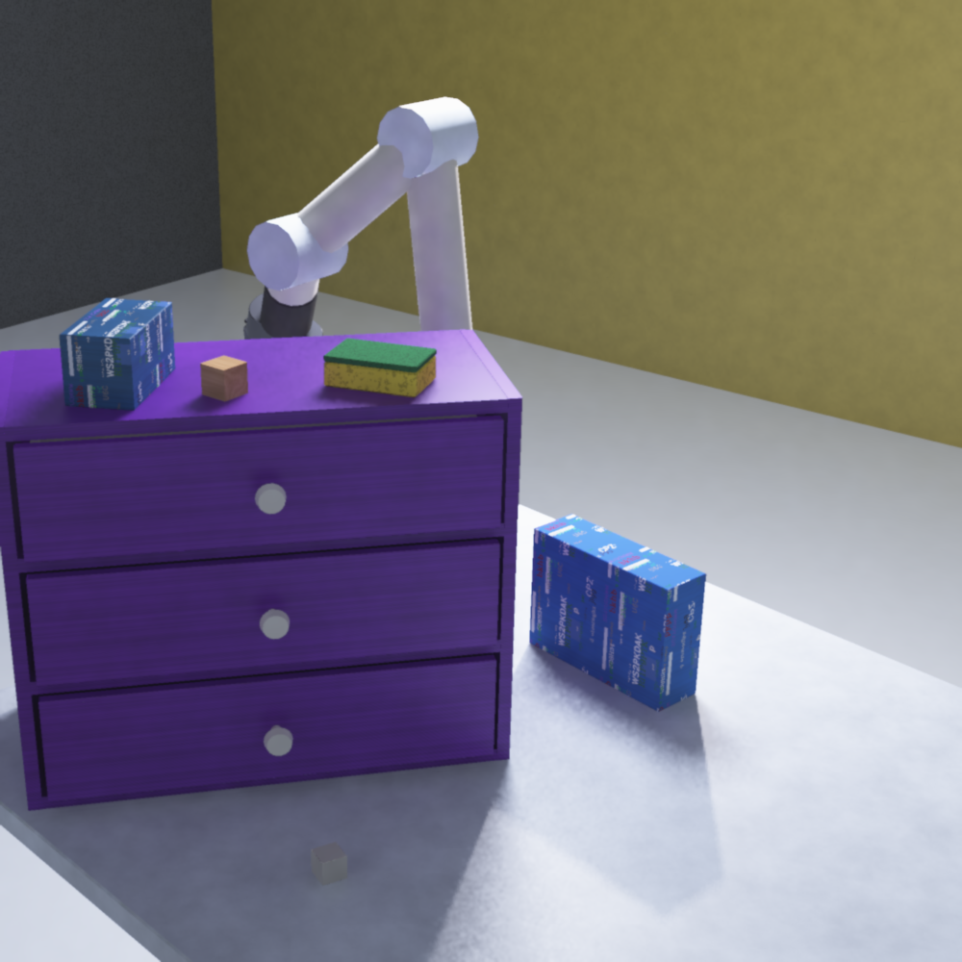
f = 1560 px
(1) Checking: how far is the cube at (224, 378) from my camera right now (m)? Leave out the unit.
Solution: 1.42
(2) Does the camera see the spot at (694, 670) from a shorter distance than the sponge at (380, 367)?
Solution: no
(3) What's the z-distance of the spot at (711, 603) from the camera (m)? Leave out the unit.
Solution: 1.94
